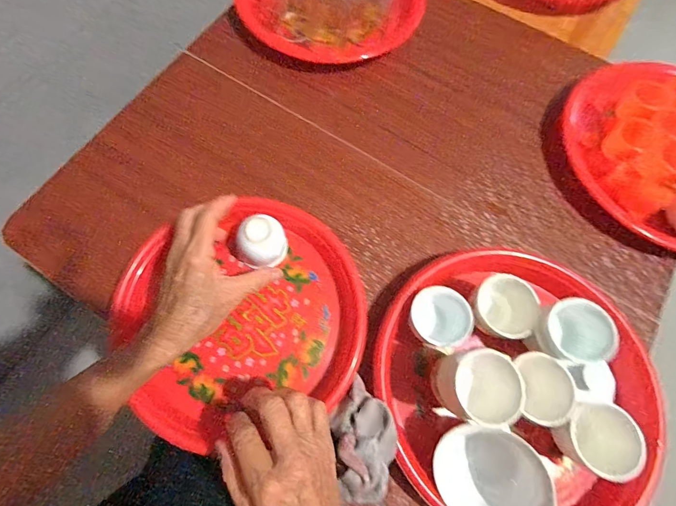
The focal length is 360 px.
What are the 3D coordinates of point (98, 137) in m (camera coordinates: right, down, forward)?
(-0.290, -0.139, 0.410)

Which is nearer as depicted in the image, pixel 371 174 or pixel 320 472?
pixel 320 472

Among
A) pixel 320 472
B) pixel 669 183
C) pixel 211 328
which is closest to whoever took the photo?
pixel 320 472

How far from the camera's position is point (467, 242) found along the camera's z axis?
16.68 inches

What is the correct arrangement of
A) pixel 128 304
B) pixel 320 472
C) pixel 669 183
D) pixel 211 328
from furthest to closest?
pixel 669 183, pixel 128 304, pixel 211 328, pixel 320 472

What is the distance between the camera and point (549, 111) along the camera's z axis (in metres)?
0.473

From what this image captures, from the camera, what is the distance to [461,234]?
42.7 cm

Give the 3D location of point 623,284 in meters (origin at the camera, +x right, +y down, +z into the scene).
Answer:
(0.300, 0.033, 0.414)

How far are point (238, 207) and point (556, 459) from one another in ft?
1.243

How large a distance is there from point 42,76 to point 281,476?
59.3 cm

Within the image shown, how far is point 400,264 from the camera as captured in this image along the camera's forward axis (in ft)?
1.344

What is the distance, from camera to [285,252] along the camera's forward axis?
38.8cm

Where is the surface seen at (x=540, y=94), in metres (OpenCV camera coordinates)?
(0.257, -0.203, 0.481)

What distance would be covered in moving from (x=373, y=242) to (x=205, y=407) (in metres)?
0.242

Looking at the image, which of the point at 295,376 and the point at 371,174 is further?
the point at 371,174

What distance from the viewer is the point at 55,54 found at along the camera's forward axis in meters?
0.471

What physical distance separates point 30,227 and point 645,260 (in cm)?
67.5

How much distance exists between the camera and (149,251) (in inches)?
14.00

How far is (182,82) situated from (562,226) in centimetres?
48.7

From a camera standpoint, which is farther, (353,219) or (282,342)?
(353,219)

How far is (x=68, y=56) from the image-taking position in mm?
489

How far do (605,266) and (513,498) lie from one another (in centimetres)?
25.7

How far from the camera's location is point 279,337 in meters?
0.364
